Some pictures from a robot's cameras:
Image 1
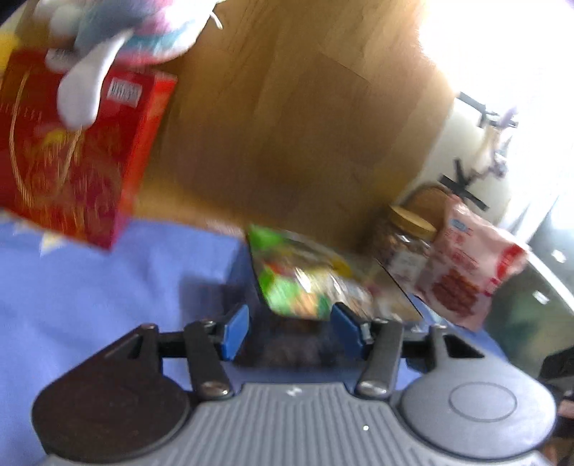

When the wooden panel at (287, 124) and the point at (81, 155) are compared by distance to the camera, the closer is the point at (81, 155).
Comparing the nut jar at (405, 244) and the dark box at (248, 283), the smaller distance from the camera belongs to the dark box.
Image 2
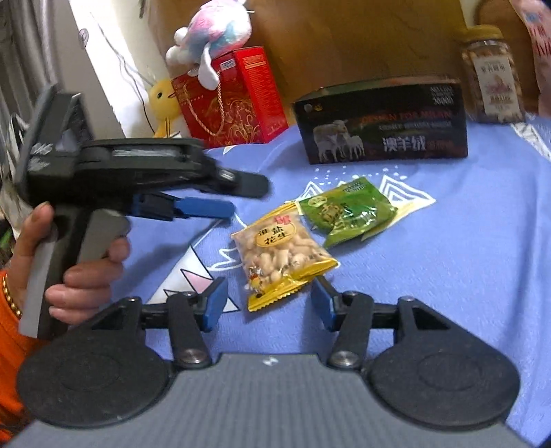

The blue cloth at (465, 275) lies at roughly 130mm from the camera.
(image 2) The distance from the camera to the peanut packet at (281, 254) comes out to 174mm.
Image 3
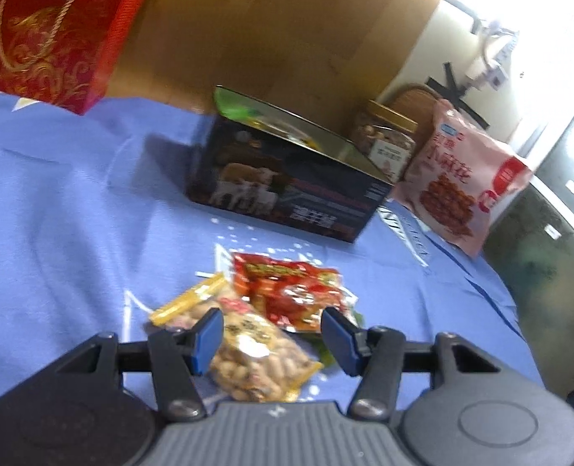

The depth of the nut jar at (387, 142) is 444mm.
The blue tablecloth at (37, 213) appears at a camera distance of 162mm.
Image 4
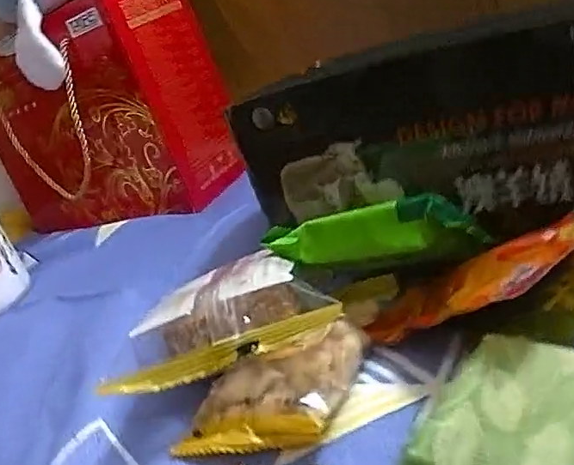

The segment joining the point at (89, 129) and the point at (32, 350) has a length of 185mm.
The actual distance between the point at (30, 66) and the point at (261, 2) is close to 182mm.
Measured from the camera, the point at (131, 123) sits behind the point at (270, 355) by 254mm.
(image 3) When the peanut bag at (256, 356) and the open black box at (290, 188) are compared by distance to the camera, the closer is the peanut bag.
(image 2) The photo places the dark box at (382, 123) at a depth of 238mm.
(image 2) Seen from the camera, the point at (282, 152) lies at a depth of 392mm.
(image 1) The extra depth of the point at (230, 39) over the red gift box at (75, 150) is 73mm.
